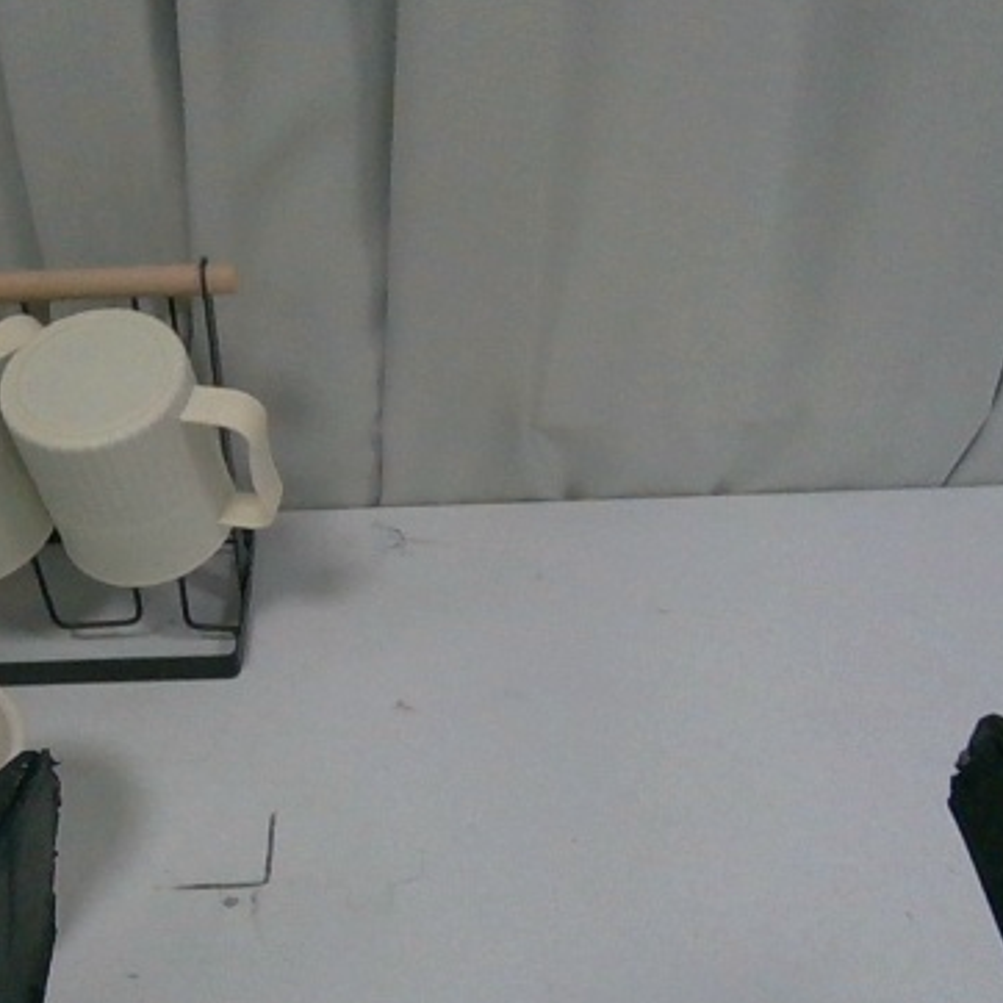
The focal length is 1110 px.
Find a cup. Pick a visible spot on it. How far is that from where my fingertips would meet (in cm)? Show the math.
Where the fingertips would meet: pixel (459, 757), depth ≈ 10.0 cm
Cup: pixel (109, 414), depth ≈ 42.0 cm
Forward = object depth − fingertip depth = 42.0 − 10.0 = 32.0 cm
Right of the fingertips ≈ -10.8 cm
Down from the fingertips ≈ -5.9 cm
Total distance = √(forward² + right² + down²) = √(32.0² + (-10.8)² + (-5.9)²) = 34.3 cm
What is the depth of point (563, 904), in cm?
40.4
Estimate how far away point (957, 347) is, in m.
0.587
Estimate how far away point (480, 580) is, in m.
0.585
